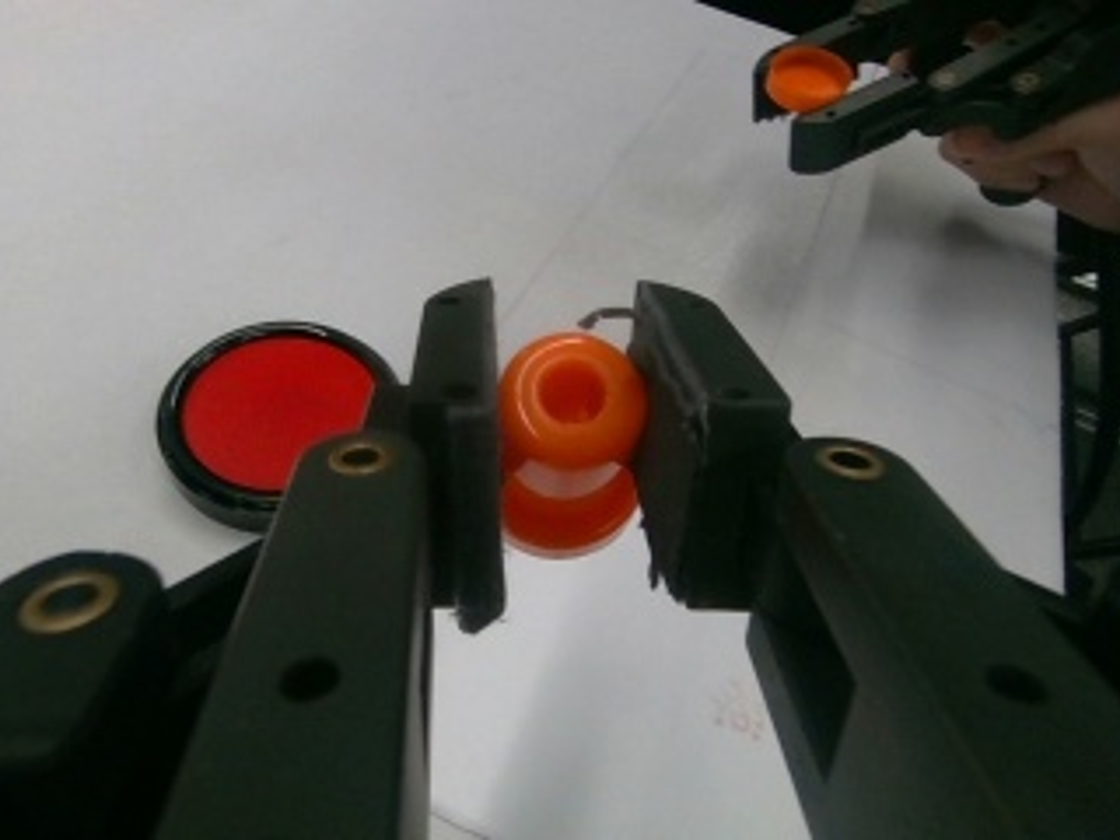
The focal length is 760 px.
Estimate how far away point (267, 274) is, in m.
0.264
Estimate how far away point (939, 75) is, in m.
0.240
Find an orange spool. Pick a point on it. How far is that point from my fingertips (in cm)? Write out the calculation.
Where the fingertips would meet: at (544, 387), depth ≈ 10.8 cm
Orange spool: at (568, 379), depth ≈ 10.2 cm
Ahead = object depth − fingertip depth = 10.2 − 10.8 = -0.6 cm
Right of the fingertips ≈ 0.3 cm
Down from the fingertips ≈ -0.1 cm
Straight-line distance = √(ahead² + right² + down²) = √((-0.6)² + 0.3² + (-0.1)²) = 0.7 cm
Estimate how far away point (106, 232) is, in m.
0.264
